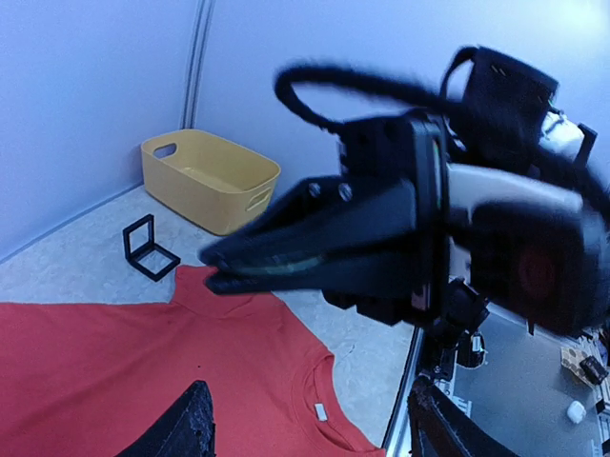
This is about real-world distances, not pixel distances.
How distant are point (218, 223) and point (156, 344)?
11.37 inches

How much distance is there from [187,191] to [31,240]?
0.351m

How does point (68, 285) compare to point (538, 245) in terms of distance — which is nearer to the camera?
point (538, 245)

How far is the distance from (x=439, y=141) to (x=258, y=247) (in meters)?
0.082

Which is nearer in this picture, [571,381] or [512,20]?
[512,20]

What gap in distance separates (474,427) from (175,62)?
86.1 cm

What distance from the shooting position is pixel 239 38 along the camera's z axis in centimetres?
70.3

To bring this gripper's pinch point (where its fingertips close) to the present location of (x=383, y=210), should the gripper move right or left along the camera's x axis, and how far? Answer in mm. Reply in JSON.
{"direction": "right", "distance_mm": 27}

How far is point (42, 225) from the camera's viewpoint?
1.773 ft

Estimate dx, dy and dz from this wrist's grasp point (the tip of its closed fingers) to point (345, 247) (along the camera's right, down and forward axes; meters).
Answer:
(0.013, -0.044, 0.025)

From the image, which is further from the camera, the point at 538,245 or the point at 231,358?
the point at 231,358

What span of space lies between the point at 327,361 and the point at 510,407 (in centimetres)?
36.1

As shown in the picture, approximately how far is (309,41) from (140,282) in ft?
1.923

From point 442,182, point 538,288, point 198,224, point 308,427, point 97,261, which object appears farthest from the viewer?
point 198,224

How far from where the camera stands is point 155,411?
14.05 inches

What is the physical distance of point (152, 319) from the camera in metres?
0.471

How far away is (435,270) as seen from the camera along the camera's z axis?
13.6cm

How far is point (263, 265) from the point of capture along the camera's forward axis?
0.113 meters

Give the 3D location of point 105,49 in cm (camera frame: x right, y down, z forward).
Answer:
(-38.9, -34.7, 50.8)

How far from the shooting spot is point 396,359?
0.532 metres

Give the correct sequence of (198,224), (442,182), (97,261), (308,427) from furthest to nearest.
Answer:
(198,224)
(97,261)
(308,427)
(442,182)

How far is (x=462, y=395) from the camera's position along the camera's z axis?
48.7 centimetres

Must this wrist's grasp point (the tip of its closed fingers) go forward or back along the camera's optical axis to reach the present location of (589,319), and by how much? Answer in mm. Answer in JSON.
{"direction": "back", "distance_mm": 26}

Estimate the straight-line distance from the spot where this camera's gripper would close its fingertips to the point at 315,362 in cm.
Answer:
41.7

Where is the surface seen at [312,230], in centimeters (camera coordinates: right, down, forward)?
(0.2, 0.1, 11.6)

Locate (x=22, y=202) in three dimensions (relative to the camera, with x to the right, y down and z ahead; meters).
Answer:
(-0.534, -0.050, 0.476)

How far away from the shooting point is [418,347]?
1.848 ft
